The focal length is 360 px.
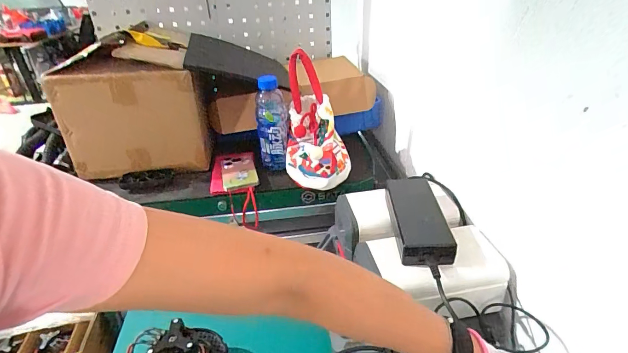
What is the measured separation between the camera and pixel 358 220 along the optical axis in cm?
61.3

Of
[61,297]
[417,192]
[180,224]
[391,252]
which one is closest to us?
[61,297]

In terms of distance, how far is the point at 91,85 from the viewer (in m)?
0.726

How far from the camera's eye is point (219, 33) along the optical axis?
1.030 meters

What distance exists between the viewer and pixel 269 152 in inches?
31.74

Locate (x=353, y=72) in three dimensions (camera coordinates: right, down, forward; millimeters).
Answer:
(98, -257, 899)

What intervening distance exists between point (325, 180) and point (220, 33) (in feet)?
1.937

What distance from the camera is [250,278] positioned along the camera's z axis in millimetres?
263

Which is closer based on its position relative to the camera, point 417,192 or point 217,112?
point 417,192

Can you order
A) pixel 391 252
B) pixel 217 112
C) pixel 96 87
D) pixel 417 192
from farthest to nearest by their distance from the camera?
pixel 217 112 → pixel 96 87 → pixel 417 192 → pixel 391 252

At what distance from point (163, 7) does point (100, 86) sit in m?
0.355

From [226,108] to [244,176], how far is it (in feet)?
0.628

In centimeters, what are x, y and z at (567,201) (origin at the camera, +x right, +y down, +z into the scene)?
(78.5, 7.6, 111.7)

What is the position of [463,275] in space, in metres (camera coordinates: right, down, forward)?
(0.200, 0.133, 0.486)

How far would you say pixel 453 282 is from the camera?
0.486 m

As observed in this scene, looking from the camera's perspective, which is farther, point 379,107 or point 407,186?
point 379,107

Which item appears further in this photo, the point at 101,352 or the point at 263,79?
the point at 101,352

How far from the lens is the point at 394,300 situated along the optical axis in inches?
12.15

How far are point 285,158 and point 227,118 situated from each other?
0.182 meters

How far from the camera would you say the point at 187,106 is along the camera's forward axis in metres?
0.767

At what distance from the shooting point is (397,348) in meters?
0.324

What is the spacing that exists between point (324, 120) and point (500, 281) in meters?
0.426

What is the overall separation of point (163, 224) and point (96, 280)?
52 millimetres
